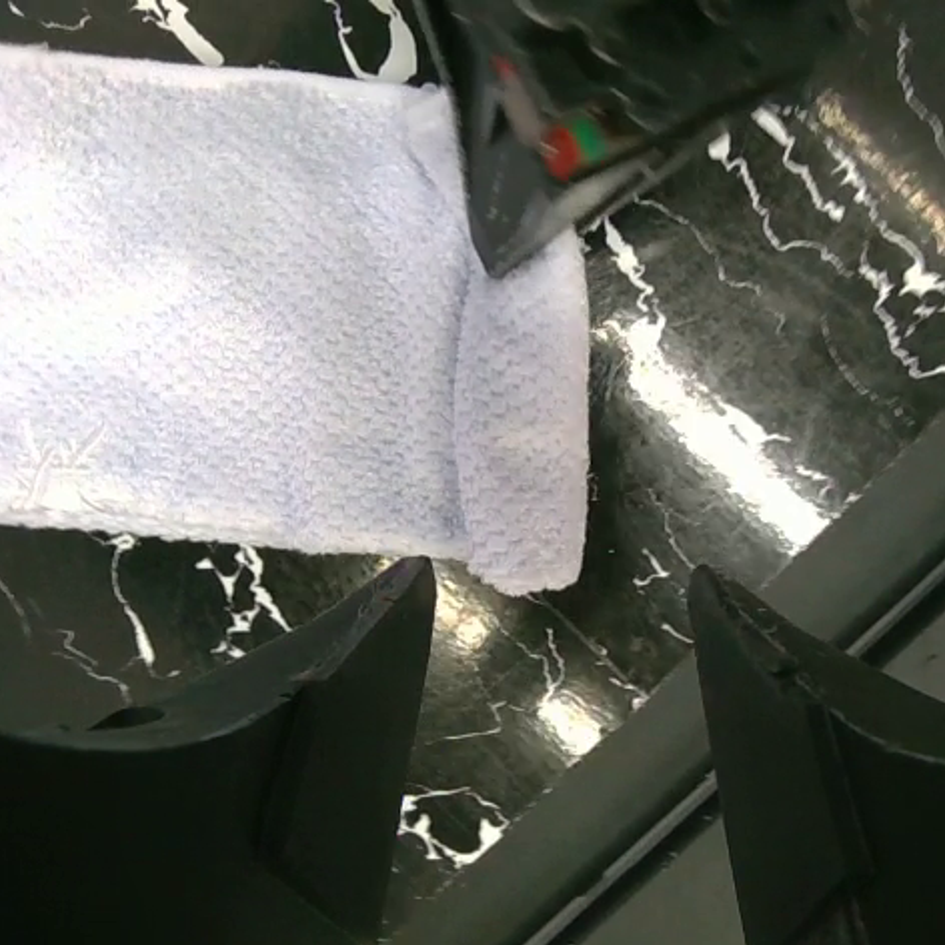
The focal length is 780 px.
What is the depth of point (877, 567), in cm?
23.5
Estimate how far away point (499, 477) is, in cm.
19.8
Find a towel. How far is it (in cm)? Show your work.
Position in the image: (219, 321)
Edge pixels: (229, 538), (279, 71)
Size in pixels = sqrt((279 - 229)^2 + (538 - 71)^2) = 470 px
True size ≈ 12.9 cm
Depth = focal length * true size / size in pixels = 780 * 12.9 / 470 = 21.4 cm
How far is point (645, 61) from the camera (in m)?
0.11
